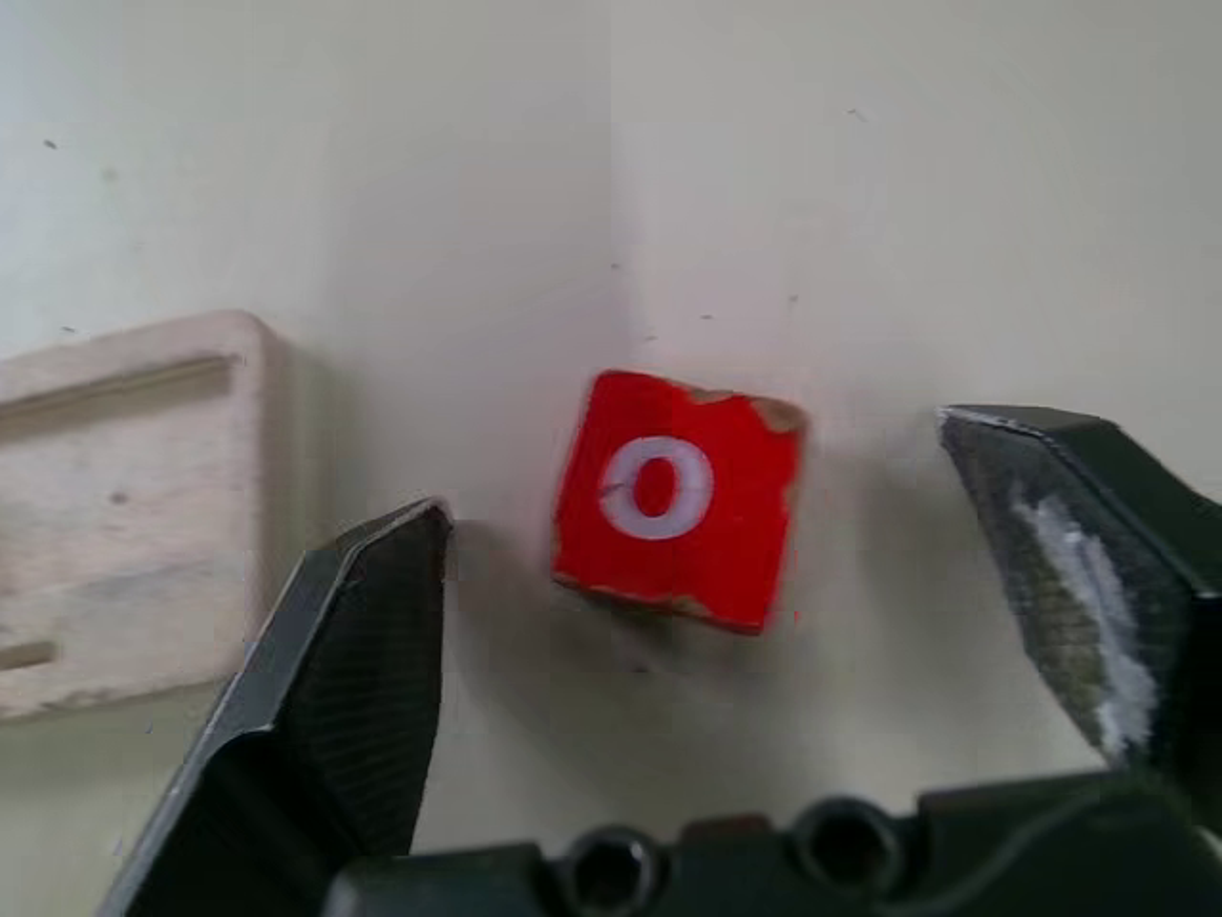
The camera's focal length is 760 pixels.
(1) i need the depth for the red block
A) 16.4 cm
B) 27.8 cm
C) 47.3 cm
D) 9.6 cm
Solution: D) 9.6 cm
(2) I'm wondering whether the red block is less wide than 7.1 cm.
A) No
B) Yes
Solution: B) Yes
